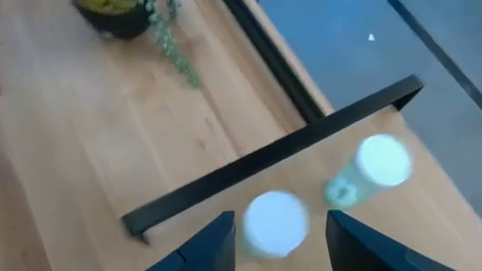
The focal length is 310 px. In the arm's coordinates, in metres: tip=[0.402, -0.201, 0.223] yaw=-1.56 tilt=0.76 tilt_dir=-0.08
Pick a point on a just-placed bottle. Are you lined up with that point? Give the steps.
Just-placed bottle: at (275, 224)
Going straight down, the gripper lands at: (278, 233)
Offset right in the image: about -0.001 m
Offset up in the image: about 0.003 m
Image right, in the arm's axes = (cos(yaw), sin(yaw)) = (cos(-1.56), sin(-1.56)) = (0.011, -1.000)
Image up, in the arm's axes = (-sin(yaw), cos(yaw)) = (1.000, 0.011)
Move = offset right * image right + offset up * image up = -0.001 * (0.011, -1.000) + 0.003 * (1.000, 0.011) = (0.003, 0.001) m
Goal = tip + move = (0.402, -0.201) + (0.003, 0.001) = (0.405, -0.200) m
Length of the move = sqrt(0.003^2 + 0.001^2) = 0.003 m
Lined up (within 0.02 m)? 0.003 < 0.02, so yes
